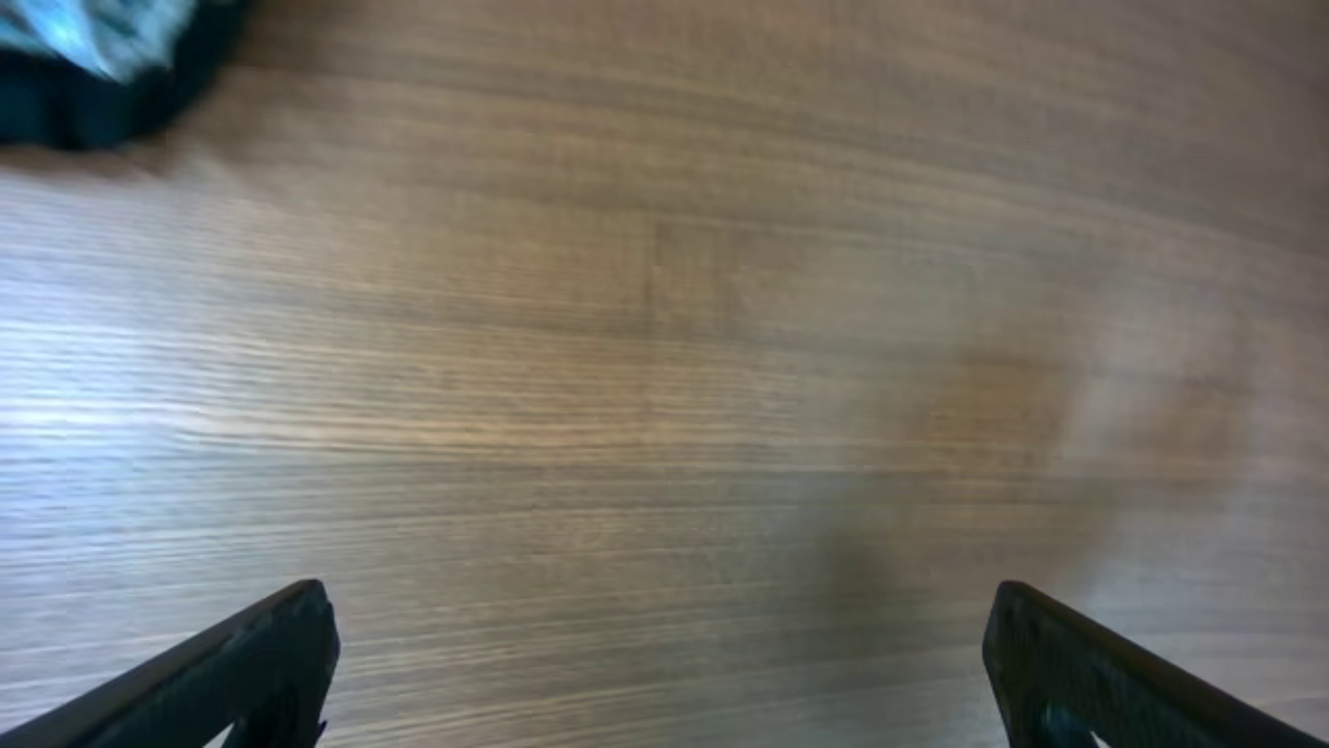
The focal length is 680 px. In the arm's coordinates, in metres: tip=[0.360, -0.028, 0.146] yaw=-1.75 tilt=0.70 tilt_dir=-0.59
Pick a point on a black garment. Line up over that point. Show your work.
Black garment: at (71, 111)
Where the gripper would land: (520, 541)
Error right in the image ≈ -0.138 m
Error up in the image ≈ 0.124 m
Image right, in the arm's axes = (cos(yaw), sin(yaw)) = (cos(-1.75), sin(-1.75)) = (-0.178, -0.984)
Image up, in the arm's axes = (-sin(yaw), cos(yaw)) = (0.984, -0.178)
Move = error right × image right + error up × image up = -0.138 × (-0.178, -0.984) + 0.124 × (0.984, -0.178) = (0.147, 0.114) m
New position = tip + move = (0.360, -0.028) + (0.147, 0.114) = (0.507, 0.086) m
Length of the move = √(0.147² + 0.114²) = 0.186 m
Lined up before the move (within 0.02 m)? 0.186 ≥ 0.02, so no
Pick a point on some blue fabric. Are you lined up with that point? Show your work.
Blue fabric: at (113, 34)
Where the gripper would land: (520, 541)
Error right in the image ≈ -0.120 m
Error up in the image ≈ 0.134 m
Image right, in the arm's axes = (cos(yaw), sin(yaw)) = (cos(-1.75), sin(-1.75)) = (-0.178, -0.984)
Image up, in the arm's axes = (-sin(yaw), cos(yaw)) = (0.984, -0.178)
Move = error right × image right + error up × image up = -0.120 × (-0.178, -0.984) + 0.134 × (0.984, -0.178) = (0.153, 0.094) m
New position = tip + move = (0.360, -0.028) + (0.153, 0.094) = (0.513, 0.066) m
Length of the move = √(0.153² + 0.094²) = 0.180 m
Lined up (within 0.02 m)? 0.180 ≥ 0.02, so no
